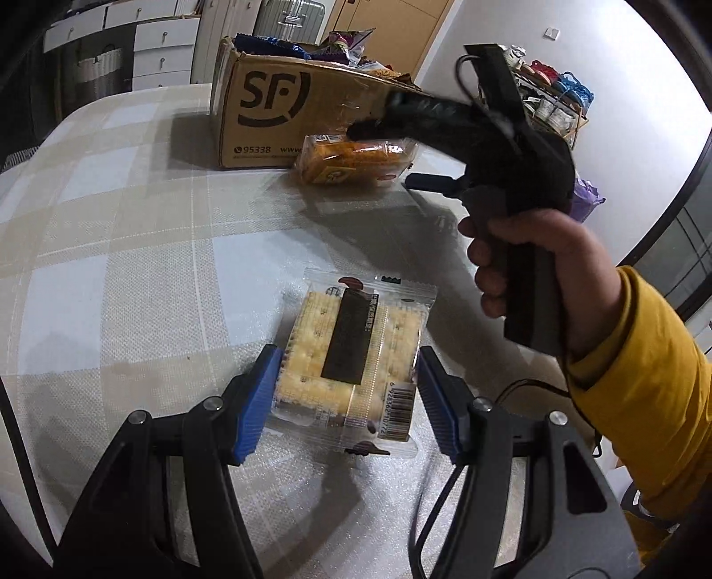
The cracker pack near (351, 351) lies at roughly 11.9 centimetres from the camera.
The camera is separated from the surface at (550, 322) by 13.2 centimetres.
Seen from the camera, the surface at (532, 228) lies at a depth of 12.5 centimetres.
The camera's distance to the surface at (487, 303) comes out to 16.5 centimetres.
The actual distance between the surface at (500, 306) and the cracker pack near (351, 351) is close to 10.7 centimetres.
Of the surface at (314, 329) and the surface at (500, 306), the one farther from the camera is the surface at (500, 306).
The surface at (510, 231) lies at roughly 13.6 centimetres from the camera.
